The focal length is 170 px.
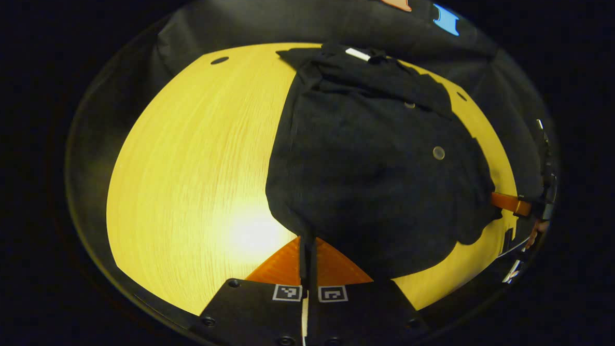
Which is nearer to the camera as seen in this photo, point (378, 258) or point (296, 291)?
point (296, 291)

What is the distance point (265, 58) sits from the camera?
0.997 feet

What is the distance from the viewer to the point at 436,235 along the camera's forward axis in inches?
5.22

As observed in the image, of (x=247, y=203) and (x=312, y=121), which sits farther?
(x=312, y=121)

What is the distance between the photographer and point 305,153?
0.17 m

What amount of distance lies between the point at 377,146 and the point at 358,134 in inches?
1.13

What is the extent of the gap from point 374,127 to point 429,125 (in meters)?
0.12

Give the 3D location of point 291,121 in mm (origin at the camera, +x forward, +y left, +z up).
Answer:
(198, 20, 74)

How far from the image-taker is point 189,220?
0.486 ft

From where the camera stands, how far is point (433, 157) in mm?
178

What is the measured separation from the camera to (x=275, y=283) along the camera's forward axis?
71 millimetres

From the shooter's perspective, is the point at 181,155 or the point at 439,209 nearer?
the point at 439,209

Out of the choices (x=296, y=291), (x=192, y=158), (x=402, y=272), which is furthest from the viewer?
(x=192, y=158)

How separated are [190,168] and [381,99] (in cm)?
30.4

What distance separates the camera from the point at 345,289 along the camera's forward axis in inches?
2.36

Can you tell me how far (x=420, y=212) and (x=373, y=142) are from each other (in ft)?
0.36

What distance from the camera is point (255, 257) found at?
13.7cm

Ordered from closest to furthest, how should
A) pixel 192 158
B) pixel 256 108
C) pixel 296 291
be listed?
pixel 296 291
pixel 192 158
pixel 256 108

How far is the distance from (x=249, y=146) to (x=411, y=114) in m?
0.25

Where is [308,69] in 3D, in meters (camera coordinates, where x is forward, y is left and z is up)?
(0.246, -0.001, 0.216)

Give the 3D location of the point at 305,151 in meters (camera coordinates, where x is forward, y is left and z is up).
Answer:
(0.176, 0.002, 0.027)

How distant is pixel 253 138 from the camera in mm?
194

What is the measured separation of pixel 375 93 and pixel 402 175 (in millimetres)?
164
